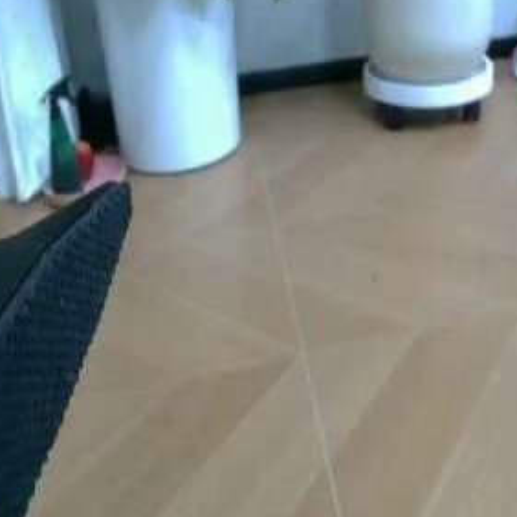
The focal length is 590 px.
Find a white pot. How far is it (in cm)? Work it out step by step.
Pixel: (167, 28)
Opposite edges: (108, 73), (234, 63)
Apparent size = √((234 - 108)² + (73 - 63)²) = 126 px
Actual size ≈ 33.2 cm
Distance from the camera = focal length · actual size / apparent size = 590 · 33.2 / 126 = 155.5 cm
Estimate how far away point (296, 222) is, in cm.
135.6
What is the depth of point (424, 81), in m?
1.676
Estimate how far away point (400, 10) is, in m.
1.626
